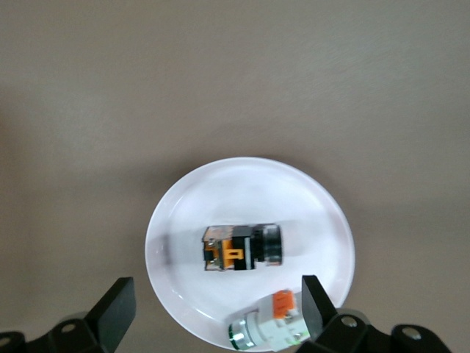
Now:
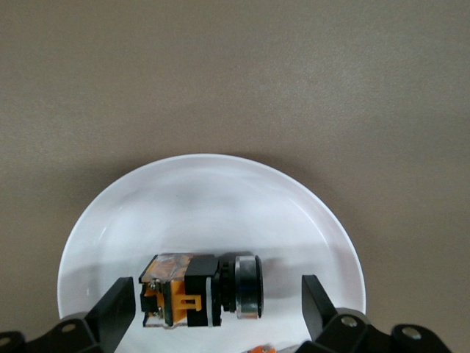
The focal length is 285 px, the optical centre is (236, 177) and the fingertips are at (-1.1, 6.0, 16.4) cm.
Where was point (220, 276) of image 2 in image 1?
[255, 237]
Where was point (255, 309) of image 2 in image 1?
[278, 260]
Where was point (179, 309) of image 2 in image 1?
[228, 258]
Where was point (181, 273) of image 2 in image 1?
[228, 235]
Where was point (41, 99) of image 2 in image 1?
[128, 122]
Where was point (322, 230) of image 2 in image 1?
[322, 206]
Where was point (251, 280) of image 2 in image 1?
[275, 240]
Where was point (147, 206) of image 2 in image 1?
[201, 194]
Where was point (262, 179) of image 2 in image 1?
[281, 173]
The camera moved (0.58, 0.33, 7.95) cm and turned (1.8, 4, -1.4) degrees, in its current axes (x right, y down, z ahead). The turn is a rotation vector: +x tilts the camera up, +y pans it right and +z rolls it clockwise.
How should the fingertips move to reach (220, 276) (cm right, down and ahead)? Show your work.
In image 1: (255, 237)
Lens distortion: small
Without the rotation = (255, 237) rotated by (-1.8, -4, 1.4) degrees = (234, 246)
Shift in y = 246 - 276 = -30 px
Pixels from centre = 246 - 177 = 69 px
Depth = (focal length × move down - pixels from centre × move ahead) / shift = (285 × 0.33 - 69 × 7.95) / (-30) = (94.05 - 548.55) / (-30) = -454.5 / (-30) = 15.2 cm
Right of the camera = (x - centre x) × depth / focal length = (220 - 236) × 15.2 / 285 = -0.9 cm
Down from the camera = (y - centre y) × depth / focal length = (276 - 177) × 15.2 / 285 = 5.3 cm
Offset = (right, down, depth) - fingertips = (-0.9, 5.3, 15.2) - (-1.1, 6.0, 16.4) = (0.2, -0.7, -1.2) cm
Between the fingers? yes
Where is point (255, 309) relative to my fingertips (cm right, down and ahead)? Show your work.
In image 1: (278, 260)
Lens distortion: small
Without the rotation = (278, 260) rotated by (-1.8, -4, 1.4) degrees = (256, 270)
Shift in y = 270 - 309 = -39 px
Pixels from centre = 270 - 177 = 93 px
Depth = (focal length × move down - pixels from centre × move ahead) / shift = (285 × 0.33 - 93 × 7.95) / (-39) = (94.05 - 739.35) / (-39) = -645.3 / (-39) = 16.5 cm
Right of the camera = (x - centre x) × depth / focal length = (255 - 236) × 16.5 / 285 = 1.1 cm
Down from the camera = (y - centre y) × depth / focal length = (309 - 177) × 16.5 / 285 = 7.6 cm
Offset = (right, down, depth) - fingertips = (1.1, 7.6, 16.5) - (-1.1, 6.0, 16.4) = (2.2, 1.6, 0.1) cm
Between the fingers? maybe
